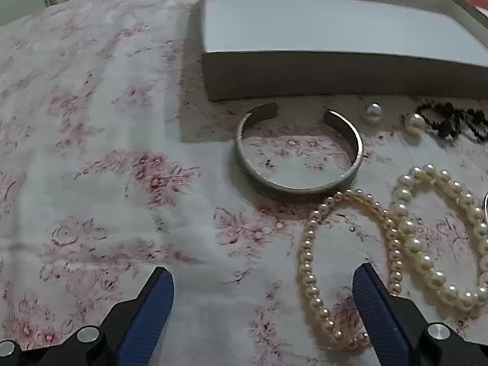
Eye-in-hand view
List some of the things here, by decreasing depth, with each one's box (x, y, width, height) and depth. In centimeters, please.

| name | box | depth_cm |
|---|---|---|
| white pearl bead | [364, 103, 19, 22] | 17.5 |
| white pearl bead | [405, 113, 21, 23] | 17.3 |
| thin silver bangle | [235, 103, 129, 94] | 16.9 |
| white pearl bead | [466, 207, 19, 17] | 14.0 |
| white pearl bead | [405, 238, 19, 16] | 12.9 |
| white pearl bead | [415, 252, 20, 21] | 12.4 |
| white pearl bead | [427, 270, 20, 19] | 11.9 |
| white pearl bead | [438, 284, 22, 22] | 11.6 |

